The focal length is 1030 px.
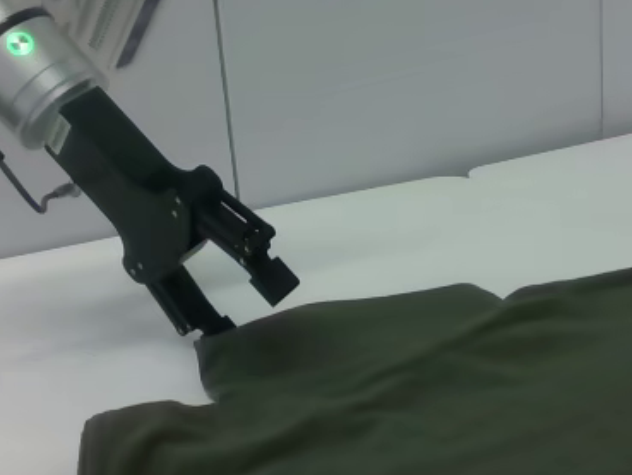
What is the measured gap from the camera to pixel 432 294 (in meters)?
0.638

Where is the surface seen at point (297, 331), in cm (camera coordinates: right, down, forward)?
(-1.1, 5.4, 59.4)

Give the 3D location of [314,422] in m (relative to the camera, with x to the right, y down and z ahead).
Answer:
(-0.001, 0.084, 0.473)

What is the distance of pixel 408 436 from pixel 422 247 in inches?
11.58

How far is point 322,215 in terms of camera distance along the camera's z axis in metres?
0.843

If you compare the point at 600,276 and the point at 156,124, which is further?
the point at 156,124

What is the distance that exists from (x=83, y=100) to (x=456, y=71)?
0.476 meters

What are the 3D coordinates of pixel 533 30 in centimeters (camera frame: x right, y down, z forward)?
(20.4, -19.4, 96.6)

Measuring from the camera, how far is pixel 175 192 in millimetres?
544

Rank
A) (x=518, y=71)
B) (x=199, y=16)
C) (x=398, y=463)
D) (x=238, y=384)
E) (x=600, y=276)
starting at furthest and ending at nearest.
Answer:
(x=518, y=71)
(x=199, y=16)
(x=600, y=276)
(x=238, y=384)
(x=398, y=463)

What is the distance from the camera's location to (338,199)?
88.9cm

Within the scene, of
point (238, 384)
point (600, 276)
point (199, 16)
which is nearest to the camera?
point (238, 384)

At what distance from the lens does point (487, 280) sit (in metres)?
0.657

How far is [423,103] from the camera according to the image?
36.69 inches

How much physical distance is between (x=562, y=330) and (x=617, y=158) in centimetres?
43.7

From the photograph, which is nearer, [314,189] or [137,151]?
[137,151]

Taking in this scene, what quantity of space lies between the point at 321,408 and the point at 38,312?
266mm

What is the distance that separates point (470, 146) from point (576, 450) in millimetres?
569

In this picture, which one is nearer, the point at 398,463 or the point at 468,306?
the point at 398,463

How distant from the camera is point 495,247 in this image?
2.354 feet

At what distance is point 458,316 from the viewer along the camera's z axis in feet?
1.953

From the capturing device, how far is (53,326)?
64.7 centimetres

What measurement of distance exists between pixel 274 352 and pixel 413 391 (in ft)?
0.344
